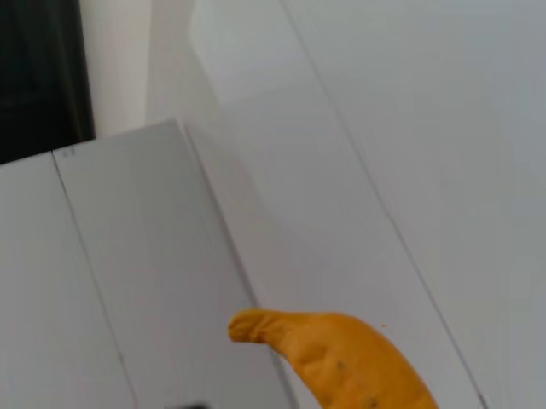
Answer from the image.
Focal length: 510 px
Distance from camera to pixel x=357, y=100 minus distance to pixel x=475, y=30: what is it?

0.18 m

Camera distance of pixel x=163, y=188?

1.38 m

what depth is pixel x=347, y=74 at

0.64 m

